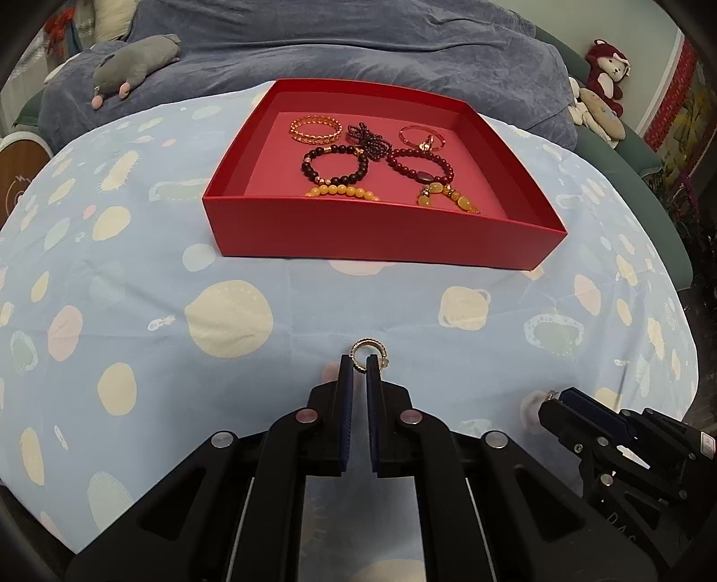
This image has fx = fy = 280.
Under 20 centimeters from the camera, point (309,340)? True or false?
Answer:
True
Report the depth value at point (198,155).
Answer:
~22.3 centimeters
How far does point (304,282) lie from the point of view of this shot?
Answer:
~16.3 centimeters
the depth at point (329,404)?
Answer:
~8.7 centimeters
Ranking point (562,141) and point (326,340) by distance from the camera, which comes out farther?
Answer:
Point (562,141)
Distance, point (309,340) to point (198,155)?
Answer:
~22.9 centimeters
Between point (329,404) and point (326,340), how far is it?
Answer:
~6.1 centimeters
